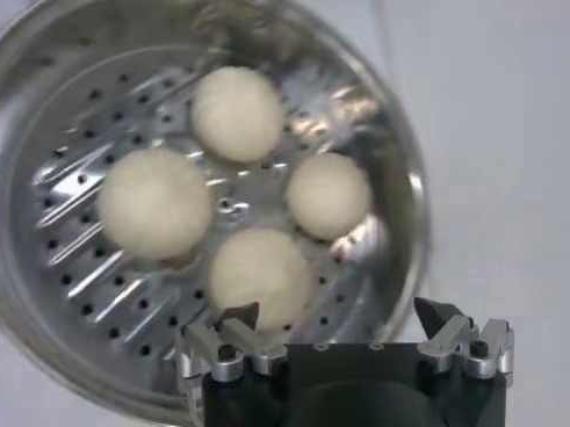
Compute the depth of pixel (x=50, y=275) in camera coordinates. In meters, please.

0.255 m

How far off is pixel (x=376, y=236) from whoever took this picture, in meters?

0.316 m

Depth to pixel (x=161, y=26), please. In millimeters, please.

311 mm

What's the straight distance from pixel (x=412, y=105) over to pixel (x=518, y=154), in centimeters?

21.0 cm

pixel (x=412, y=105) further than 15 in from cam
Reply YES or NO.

YES

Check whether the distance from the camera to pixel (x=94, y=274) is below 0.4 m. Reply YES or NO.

YES

